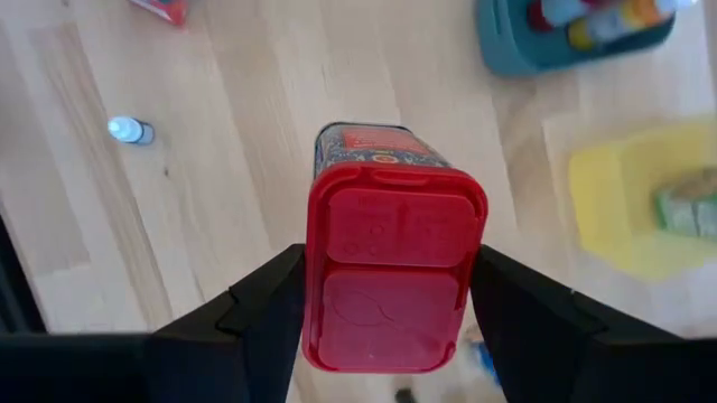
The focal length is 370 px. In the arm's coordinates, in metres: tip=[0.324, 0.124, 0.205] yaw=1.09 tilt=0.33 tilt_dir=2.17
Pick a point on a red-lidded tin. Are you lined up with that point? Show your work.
Red-lidded tin: pixel (399, 207)
Where the gripper would land: (392, 261)
Gap right in the image ≈ -0.002 m
Gap up in the image ≈ 0.017 m
Image right, in the arm's axes = (cos(yaw), sin(yaw)) = (cos(1.09), sin(1.09)) = (0.462, 0.887)
Image up, in the arm's axes = (-sin(yaw), cos(yaw)) = (-0.887, 0.462)
Move = gap right * image right + gap up * image up = -0.002 * (0.462, 0.887) + 0.017 * (-0.887, 0.462) = (-0.016, 0.006) m
Goal = tip + move = (0.324, 0.124) + (-0.016, 0.006) = (0.308, 0.130) m
Distance to move = sqrt((-0.016)^2 + 0.006^2) = 0.017 m
Lined up (within 0.02 m)? 0.017 < 0.02, so yes
